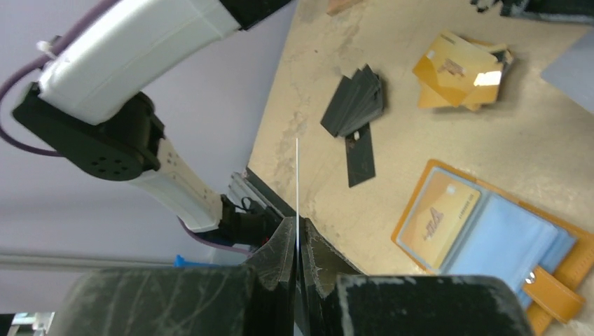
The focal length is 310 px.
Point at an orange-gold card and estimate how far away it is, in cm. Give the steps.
Location: (448, 199)
Edges: (415, 256), (459, 180)
Size in the image = √((459 − 415)² + (256 − 180)²) = 88 px
Actual size ≈ 8.7 cm
Depth = focal length × actual size / size in the image = 310 × 8.7 / 88 = 30.6 cm
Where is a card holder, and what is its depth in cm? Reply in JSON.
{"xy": [557, 258], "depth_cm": 20.8}
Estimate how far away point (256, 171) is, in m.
0.752
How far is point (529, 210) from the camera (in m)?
0.235
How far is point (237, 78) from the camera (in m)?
0.808
